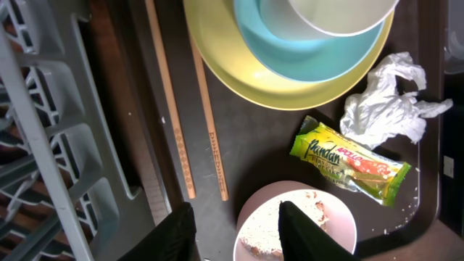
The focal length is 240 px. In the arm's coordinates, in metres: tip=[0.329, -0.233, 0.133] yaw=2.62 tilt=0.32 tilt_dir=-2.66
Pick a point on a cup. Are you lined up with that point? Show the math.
Cup: pixel (300, 20)
Where the gripper would land: (208, 140)
Offset right in the image ≈ 0.048 m
Offset up in the image ≈ 0.089 m
Image right, in the arm's axes = (cos(yaw), sin(yaw)) = (cos(2.62), sin(2.62)) = (-0.867, 0.498)
Image up, in the arm's axes = (-sin(yaw), cos(yaw)) = (-0.498, -0.867)
Move = offset right × image right + offset up × image up = 0.048 × (-0.867, 0.498) + 0.089 × (-0.498, -0.867) = (-0.086, -0.053) m
Target = tip + move = (0.329, -0.233) + (-0.086, -0.053) = (0.243, -0.286) m
Distance to move = √((-0.086)² + (-0.053)²) = 0.101 m
Lined up (within 0.02 m)? 0.101 ≥ 0.02, so no
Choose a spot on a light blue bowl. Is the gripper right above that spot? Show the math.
Light blue bowl: pixel (315, 61)
Where the gripper would land: (208, 140)
Offset right in the image ≈ 0.094 m
Offset up in the image ≈ 0.074 m
Image right, in the arm's axes = (cos(yaw), sin(yaw)) = (cos(2.62), sin(2.62)) = (-0.867, 0.498)
Image up, in the arm's axes = (-sin(yaw), cos(yaw)) = (-0.498, -0.867)
Move = offset right × image right + offset up × image up = 0.094 × (-0.867, 0.498) + 0.074 × (-0.498, -0.867) = (-0.118, -0.017) m
Target = tip + move = (0.329, -0.233) + (-0.118, -0.017) = (0.211, -0.250) m
Distance to move = √((-0.118)² + (-0.017)²) = 0.119 m
Lined up (within 0.02 m)? 0.119 ≥ 0.02, so no
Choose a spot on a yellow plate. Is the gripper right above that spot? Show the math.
Yellow plate: pixel (276, 93)
Where the gripper would land: (208, 140)
Offset right in the image ≈ 0.065 m
Offset up in the image ≈ 0.045 m
Image right, in the arm's axes = (cos(yaw), sin(yaw)) = (cos(2.62), sin(2.62)) = (-0.867, 0.498)
Image up, in the arm's axes = (-sin(yaw), cos(yaw)) = (-0.498, -0.867)
Move = offset right × image right + offset up × image up = 0.065 × (-0.867, 0.498) + 0.045 × (-0.498, -0.867) = (-0.079, -0.007) m
Target = tip + move = (0.329, -0.233) + (-0.079, -0.007) = (0.250, -0.240) m
Distance to move = √((-0.079)² + (-0.007)²) = 0.079 m
Lined up (within 0.02 m)? 0.079 ≥ 0.02, so no
